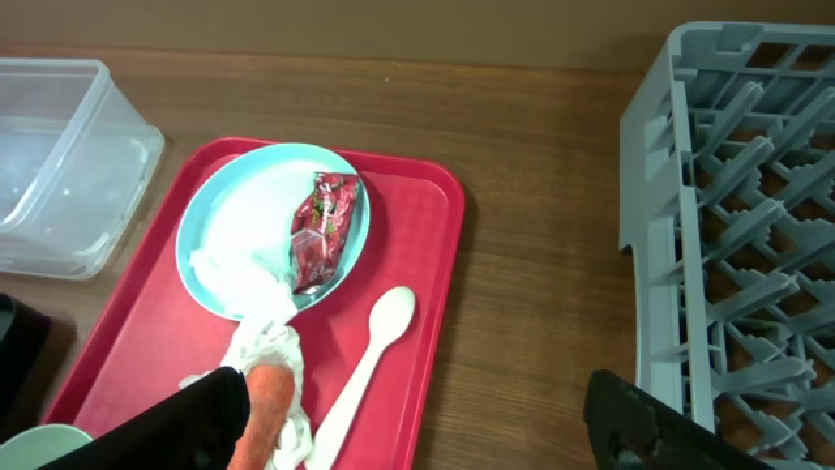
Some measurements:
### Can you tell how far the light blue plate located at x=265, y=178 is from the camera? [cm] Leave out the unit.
43.3

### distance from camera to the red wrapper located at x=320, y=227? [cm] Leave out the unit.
38.3

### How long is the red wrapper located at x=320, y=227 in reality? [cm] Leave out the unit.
11.4

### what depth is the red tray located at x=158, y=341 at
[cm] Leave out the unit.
37.2

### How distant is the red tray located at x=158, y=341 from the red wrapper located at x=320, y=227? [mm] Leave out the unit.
174

